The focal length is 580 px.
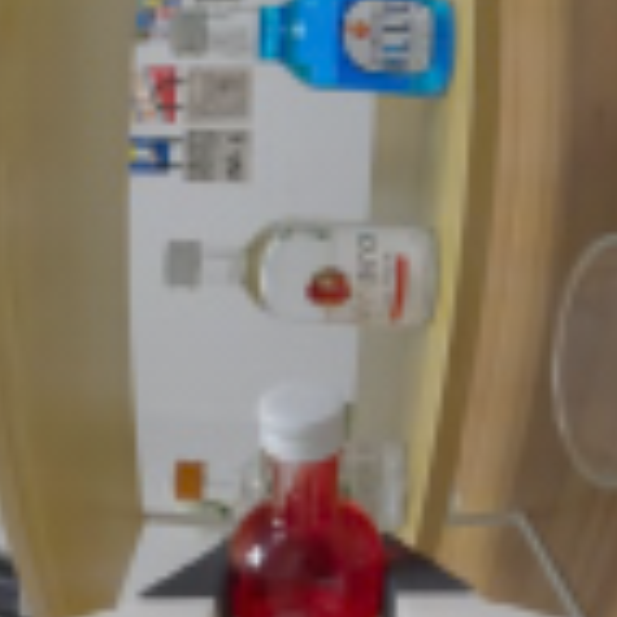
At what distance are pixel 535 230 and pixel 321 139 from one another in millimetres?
1556

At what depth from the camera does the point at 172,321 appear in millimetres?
2076

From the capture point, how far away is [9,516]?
0.652 feet

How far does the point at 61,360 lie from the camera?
0.821ft

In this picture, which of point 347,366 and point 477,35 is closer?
point 477,35

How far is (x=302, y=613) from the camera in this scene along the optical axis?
0.329 ft

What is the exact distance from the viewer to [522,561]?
1.415 ft

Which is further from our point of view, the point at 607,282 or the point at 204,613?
the point at 607,282

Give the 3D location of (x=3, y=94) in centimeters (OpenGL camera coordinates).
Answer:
(-11.0, 7.6, -17.2)

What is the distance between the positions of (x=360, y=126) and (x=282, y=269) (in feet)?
5.993

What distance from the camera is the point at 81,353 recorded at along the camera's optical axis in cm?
27.9

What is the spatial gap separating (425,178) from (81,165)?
16.8 cm

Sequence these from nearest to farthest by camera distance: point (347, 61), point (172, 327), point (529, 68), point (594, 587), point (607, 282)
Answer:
point (607, 282), point (347, 61), point (594, 587), point (529, 68), point (172, 327)

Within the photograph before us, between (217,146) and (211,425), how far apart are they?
104.7 cm

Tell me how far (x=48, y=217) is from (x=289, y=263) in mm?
113

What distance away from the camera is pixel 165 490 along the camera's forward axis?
1703 mm

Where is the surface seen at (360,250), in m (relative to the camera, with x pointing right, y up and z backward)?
(0.018, 0.020, -0.195)

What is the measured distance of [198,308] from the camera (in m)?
2.066

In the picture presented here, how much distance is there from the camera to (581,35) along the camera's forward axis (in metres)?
0.349

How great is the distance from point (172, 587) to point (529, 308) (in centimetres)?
42.7

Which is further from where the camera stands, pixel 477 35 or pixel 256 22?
pixel 256 22

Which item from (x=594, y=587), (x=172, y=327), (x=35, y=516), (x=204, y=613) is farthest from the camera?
(x=172, y=327)

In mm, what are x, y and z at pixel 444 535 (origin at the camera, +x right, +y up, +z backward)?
(170, -285, -653)
